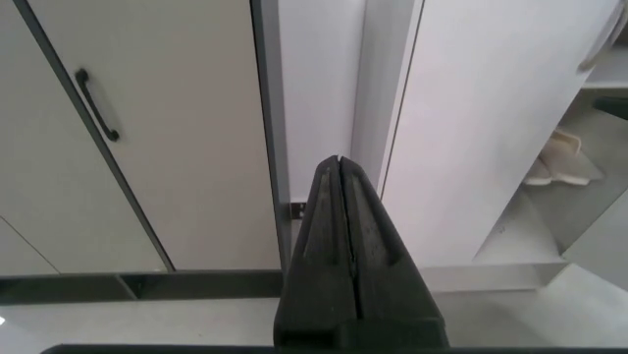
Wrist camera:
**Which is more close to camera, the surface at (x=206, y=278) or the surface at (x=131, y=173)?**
Pretty sure it's the surface at (x=131, y=173).

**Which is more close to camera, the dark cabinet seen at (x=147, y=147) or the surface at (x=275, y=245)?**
Pretty sure it's the dark cabinet seen at (x=147, y=147).

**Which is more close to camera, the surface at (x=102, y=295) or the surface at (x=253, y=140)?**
Pretty sure it's the surface at (x=253, y=140).

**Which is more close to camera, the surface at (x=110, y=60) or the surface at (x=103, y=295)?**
Pretty sure it's the surface at (x=110, y=60).

